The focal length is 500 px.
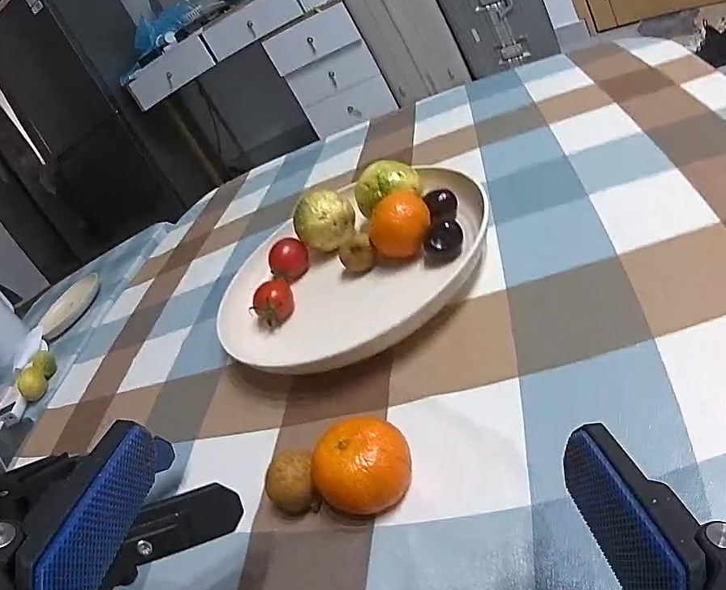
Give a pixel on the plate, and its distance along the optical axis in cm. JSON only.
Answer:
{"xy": [337, 355], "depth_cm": 24.9}

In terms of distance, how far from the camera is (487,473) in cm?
18.9

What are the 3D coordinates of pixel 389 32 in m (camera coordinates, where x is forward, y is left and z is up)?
(1.605, -0.097, 0.936)

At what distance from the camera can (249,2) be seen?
1590 millimetres

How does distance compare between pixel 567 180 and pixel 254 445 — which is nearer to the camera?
pixel 254 445

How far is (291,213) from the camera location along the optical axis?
0.504 meters

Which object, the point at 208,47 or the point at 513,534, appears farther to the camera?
the point at 208,47

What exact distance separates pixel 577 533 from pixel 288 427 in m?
0.165

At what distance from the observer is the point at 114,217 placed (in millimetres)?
2298

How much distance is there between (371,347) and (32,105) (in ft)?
8.139

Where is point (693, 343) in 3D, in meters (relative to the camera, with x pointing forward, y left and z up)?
(0.181, -0.143, -0.021)

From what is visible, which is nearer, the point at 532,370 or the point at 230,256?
the point at 532,370

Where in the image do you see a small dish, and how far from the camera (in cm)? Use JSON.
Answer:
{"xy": [70, 303], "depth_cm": 96.0}

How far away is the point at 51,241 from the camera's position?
2525 millimetres

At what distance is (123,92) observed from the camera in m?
1.905

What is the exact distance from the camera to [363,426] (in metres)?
0.197

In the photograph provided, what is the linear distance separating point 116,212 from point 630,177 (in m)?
2.461

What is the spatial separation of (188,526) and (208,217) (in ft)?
1.797

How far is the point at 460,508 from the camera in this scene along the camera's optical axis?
182mm
